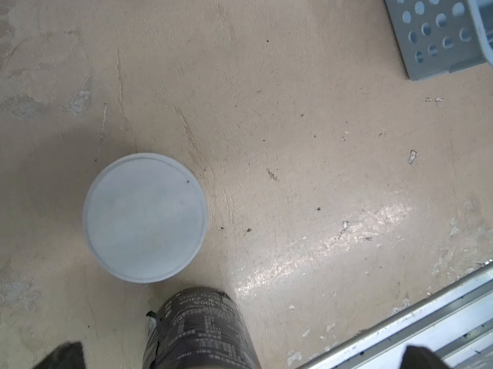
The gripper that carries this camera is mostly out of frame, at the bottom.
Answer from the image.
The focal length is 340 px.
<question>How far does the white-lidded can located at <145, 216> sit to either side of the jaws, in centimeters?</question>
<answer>It's 5.3 cm to the left.</answer>
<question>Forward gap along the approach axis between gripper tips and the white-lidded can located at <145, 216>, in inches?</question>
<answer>About 3.4 in along the axis.</answer>
